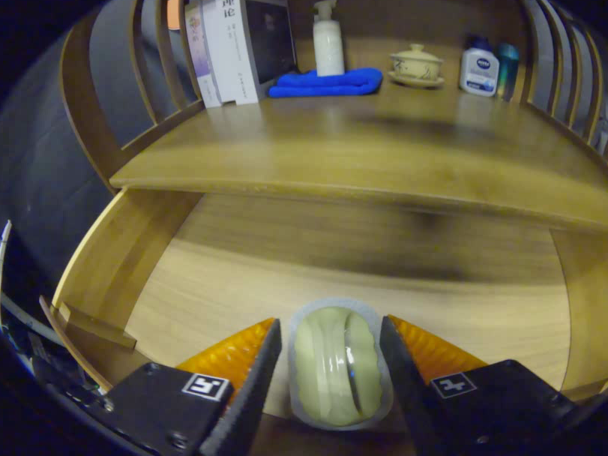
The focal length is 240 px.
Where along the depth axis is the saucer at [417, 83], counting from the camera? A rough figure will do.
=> 25 centimeters.
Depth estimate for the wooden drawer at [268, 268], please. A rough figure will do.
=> 24 centimeters.
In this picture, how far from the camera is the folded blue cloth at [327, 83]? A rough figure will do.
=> 24 centimeters.
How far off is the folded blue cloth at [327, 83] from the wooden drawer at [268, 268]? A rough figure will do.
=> 25 centimeters.
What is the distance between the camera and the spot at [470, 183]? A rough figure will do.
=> 11 centimeters.
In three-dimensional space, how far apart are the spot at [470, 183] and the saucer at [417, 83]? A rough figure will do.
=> 26 centimeters.
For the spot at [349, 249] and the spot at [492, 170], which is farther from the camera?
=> The spot at [349, 249].
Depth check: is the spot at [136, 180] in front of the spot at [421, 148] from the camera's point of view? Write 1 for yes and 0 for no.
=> 0
